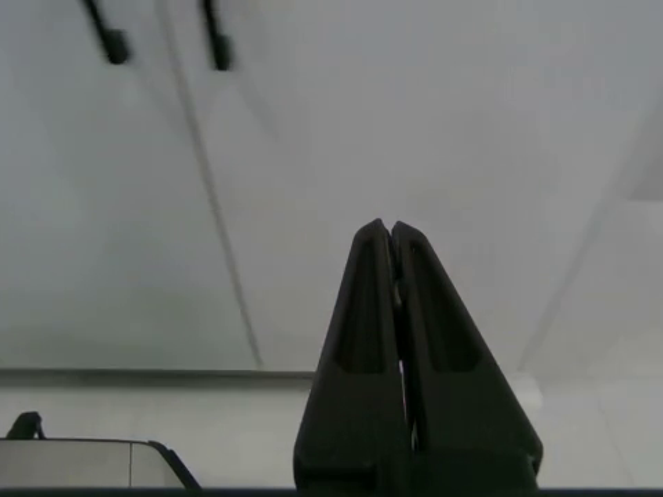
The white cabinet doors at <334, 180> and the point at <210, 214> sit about 6 inches from each other.
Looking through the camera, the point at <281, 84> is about 13 inches away.
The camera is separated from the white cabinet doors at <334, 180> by 16 inches.
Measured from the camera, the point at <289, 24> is 12 inches away.
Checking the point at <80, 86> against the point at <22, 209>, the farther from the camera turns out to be the point at <22, 209>.
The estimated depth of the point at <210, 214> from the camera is 18 inches.
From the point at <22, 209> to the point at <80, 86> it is 7 inches.
